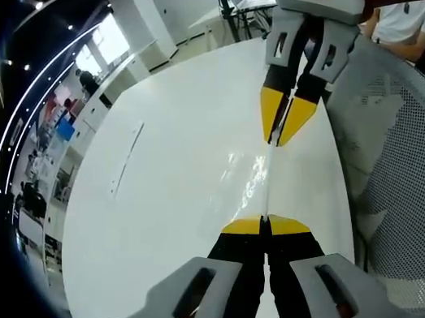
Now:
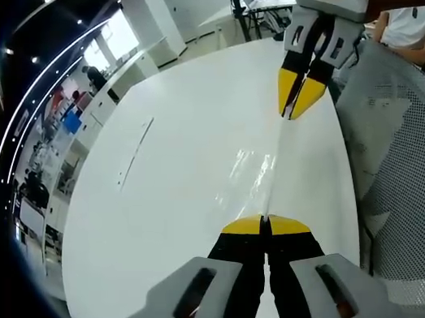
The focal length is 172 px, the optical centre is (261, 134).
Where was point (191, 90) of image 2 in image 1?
[181, 93]
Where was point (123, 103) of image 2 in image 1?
[115, 108]
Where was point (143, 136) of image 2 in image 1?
[135, 142]
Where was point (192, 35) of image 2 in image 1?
[182, 37]
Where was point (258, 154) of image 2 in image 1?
[249, 156]
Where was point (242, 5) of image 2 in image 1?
[230, 5]
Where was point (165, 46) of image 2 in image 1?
[156, 49]
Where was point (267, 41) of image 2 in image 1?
[256, 42]
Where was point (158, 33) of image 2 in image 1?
[149, 36]
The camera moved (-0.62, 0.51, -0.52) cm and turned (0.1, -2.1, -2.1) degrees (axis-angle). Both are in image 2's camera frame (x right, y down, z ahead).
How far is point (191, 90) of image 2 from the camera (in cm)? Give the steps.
Match in image 1: (181, 93)
Lens distortion: too large to triangulate
Depth ~ 57.3 cm
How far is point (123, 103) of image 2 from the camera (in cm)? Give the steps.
Match in image 1: (115, 108)
Lens distortion: too large to triangulate
Depth ~ 81.0 cm
